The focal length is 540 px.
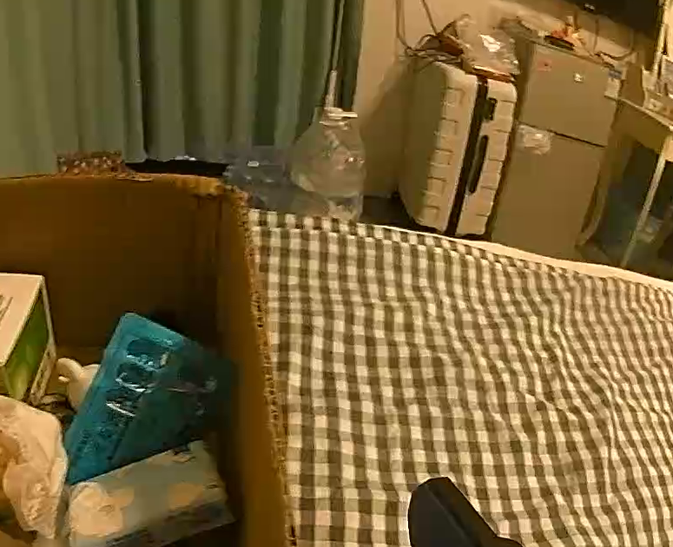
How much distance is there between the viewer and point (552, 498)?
0.329 metres

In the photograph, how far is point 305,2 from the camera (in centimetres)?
180.4

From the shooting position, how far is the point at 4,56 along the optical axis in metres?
0.916

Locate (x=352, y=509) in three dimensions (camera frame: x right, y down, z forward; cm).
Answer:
(1.5, 13.7, 29.5)

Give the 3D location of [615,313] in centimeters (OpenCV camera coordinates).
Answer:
(30.8, 3.4, 52.2)

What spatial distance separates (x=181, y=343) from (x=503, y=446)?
0.252 m

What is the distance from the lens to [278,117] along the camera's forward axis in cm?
198.7

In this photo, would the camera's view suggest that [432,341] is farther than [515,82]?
No

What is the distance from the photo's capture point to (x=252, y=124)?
2031 mm

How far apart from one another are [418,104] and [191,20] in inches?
34.41

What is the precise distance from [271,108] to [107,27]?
68.7 cm

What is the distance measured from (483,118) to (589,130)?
0.418m

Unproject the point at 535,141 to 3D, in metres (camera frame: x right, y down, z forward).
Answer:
(0.683, -0.439, 1.662)

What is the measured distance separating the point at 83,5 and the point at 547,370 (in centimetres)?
166.0

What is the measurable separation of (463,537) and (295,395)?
0.280m

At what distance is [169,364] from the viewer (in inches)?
8.95

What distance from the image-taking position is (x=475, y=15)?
1798mm

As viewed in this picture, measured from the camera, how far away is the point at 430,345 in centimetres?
43.3

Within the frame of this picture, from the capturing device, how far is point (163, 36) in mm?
1777

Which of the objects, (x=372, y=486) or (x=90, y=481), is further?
(x=372, y=486)

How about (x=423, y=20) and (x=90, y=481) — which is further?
(x=423, y=20)

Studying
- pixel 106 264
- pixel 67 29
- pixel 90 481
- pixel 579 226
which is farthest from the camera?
pixel 579 226

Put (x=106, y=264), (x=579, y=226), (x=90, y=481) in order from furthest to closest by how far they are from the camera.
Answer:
(x=579, y=226) > (x=106, y=264) > (x=90, y=481)
